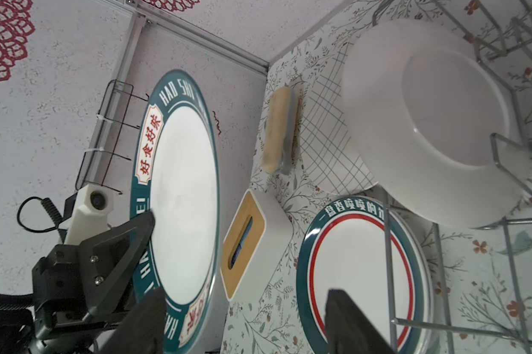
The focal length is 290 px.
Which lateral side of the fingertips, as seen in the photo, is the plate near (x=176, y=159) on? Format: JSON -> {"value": "left"}
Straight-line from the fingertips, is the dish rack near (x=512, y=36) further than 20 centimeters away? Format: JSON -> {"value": true}
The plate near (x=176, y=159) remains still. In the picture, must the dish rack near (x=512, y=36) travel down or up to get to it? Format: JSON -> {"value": "down"}
